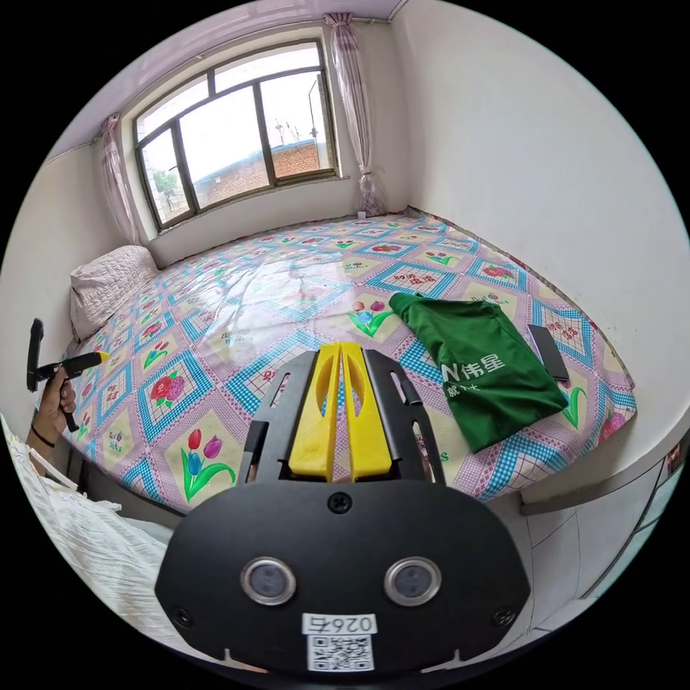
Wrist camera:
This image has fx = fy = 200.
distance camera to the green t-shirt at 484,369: 37.0 cm
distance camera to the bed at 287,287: 77.1 cm
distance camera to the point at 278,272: 91.1 cm
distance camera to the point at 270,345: 53.0 cm
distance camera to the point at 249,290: 81.1 cm
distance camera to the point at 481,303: 49.4 cm
